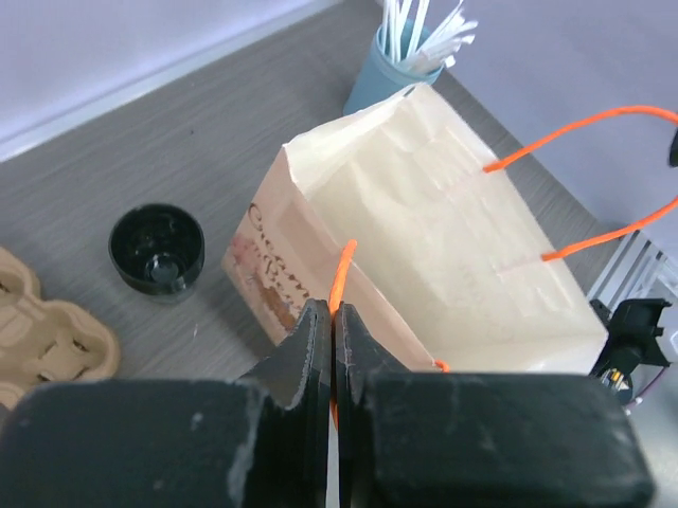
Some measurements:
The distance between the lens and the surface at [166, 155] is 589 millimetres.
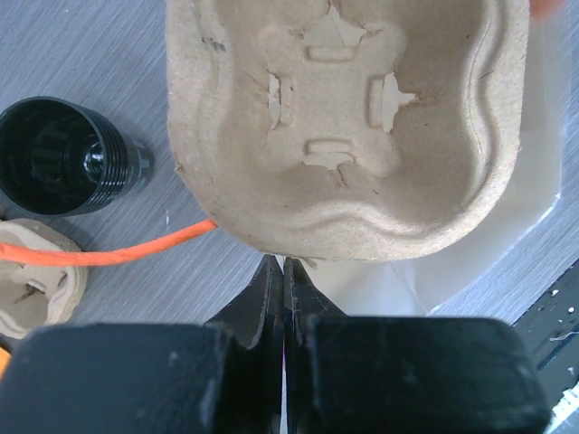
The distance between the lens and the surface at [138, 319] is 408 millimetres.
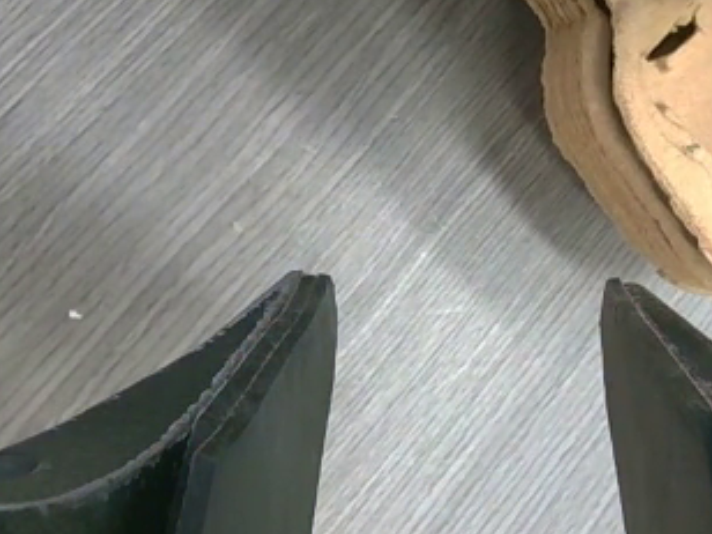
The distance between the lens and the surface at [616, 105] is 221 millimetres.
